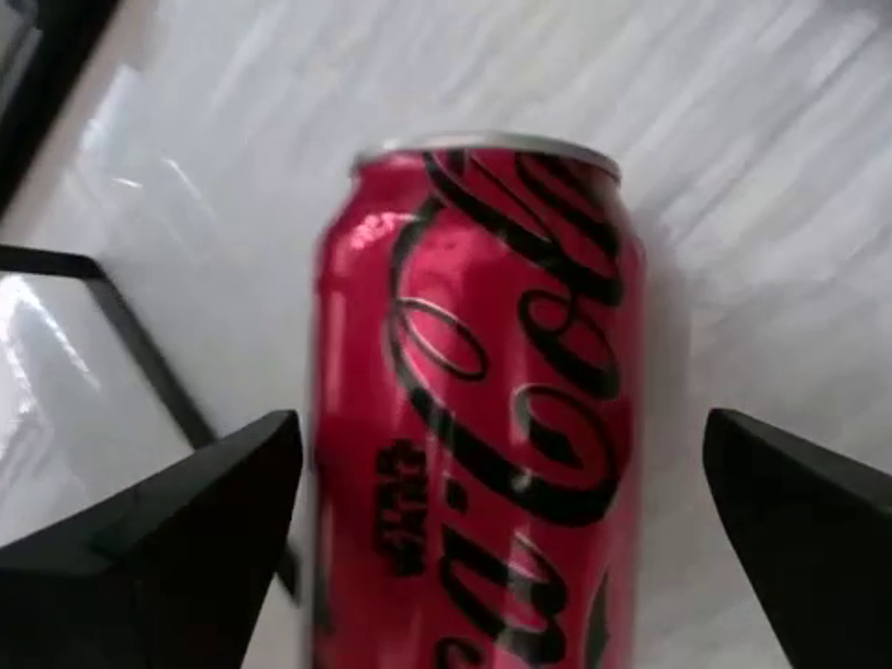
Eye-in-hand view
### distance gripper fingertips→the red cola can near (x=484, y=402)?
Approximately 20 millimeters.

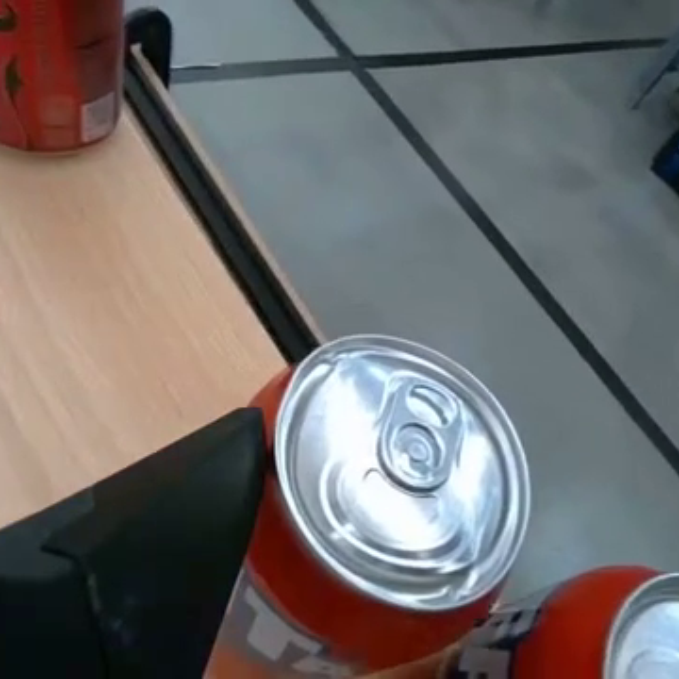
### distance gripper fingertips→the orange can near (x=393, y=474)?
Approximately 18 millimeters.

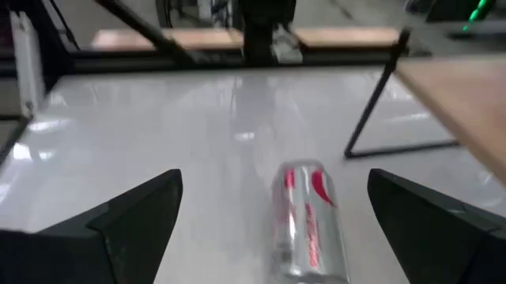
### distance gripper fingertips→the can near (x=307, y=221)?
Approximately 129 millimeters.

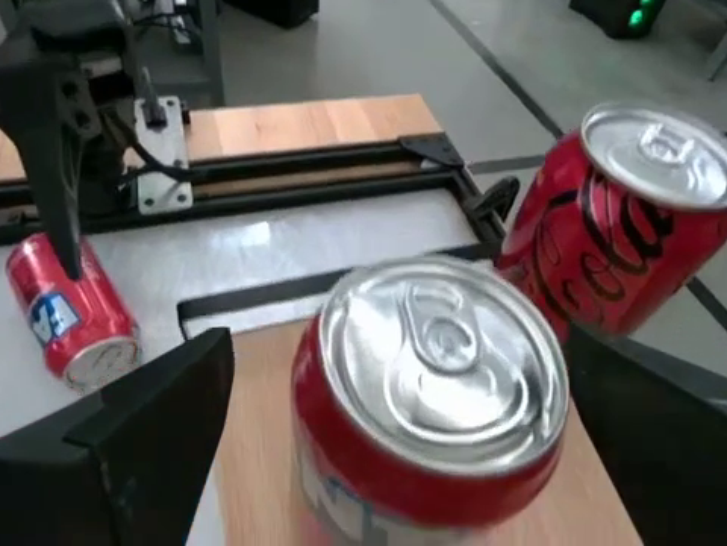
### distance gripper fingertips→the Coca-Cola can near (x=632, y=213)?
Approximately 96 millimeters.

